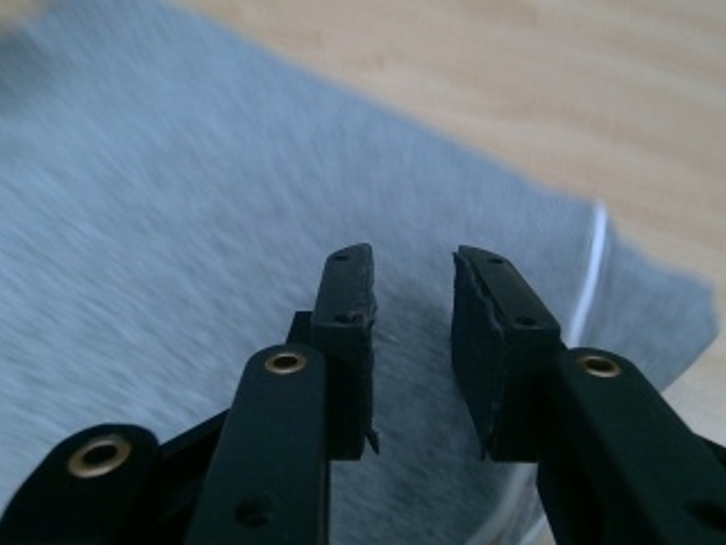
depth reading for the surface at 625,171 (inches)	6.9
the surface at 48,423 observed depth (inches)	5.2
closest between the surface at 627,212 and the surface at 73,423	surface at 73,423
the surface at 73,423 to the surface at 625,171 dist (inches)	7.5
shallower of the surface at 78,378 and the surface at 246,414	surface at 246,414
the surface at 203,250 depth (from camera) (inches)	6.5
